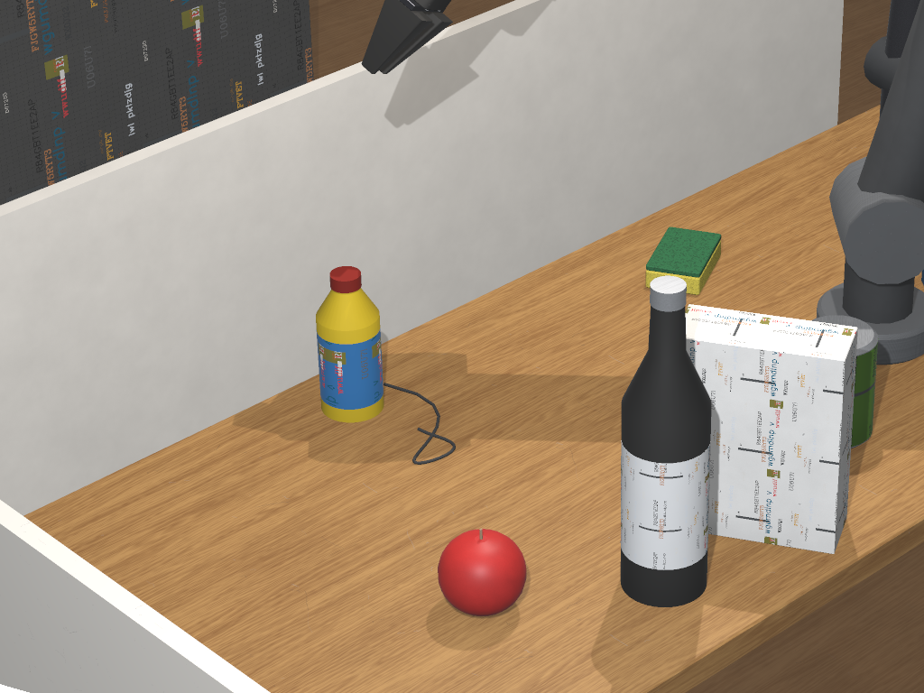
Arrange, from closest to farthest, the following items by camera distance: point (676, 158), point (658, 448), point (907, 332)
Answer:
point (658, 448) < point (907, 332) < point (676, 158)

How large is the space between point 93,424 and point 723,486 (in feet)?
2.62

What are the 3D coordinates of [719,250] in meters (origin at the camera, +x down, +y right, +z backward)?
(-0.102, 0.274, -2.833)

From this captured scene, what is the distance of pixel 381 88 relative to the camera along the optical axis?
297.3cm

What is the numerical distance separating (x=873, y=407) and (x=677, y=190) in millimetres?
925

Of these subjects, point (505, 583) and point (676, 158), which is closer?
point (505, 583)

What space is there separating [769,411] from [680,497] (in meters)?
0.13

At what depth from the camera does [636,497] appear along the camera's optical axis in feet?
7.43

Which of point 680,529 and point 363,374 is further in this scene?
point 363,374

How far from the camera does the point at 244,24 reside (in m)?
4.48

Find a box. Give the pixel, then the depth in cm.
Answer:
(776, 424), 232.2 cm

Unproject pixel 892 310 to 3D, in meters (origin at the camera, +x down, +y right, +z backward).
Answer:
(-0.035, 0.428, -2.641)

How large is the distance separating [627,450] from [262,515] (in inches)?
15.15

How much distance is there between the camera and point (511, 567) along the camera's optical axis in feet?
7.46

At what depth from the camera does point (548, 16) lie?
3.12 m

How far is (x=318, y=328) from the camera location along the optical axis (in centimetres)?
254.5

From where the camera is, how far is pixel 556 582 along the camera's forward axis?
2.35 metres

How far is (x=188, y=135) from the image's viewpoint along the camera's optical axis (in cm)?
281.6
